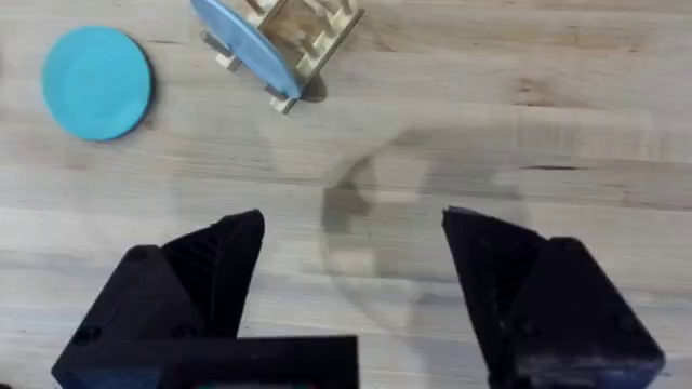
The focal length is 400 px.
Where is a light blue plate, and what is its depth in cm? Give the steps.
Pixel: (97, 75)
Edge pixels: (97, 27), (97, 139)
Apparent span = 139 - 27 = 112 px
Physical span ≈ 11.3 cm
Distance = focal length × physical span / apparent span = 400 × 11.3 / 112 = 40.4 cm
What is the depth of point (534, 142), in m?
0.383
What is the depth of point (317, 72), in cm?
39.2
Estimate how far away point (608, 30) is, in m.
0.373
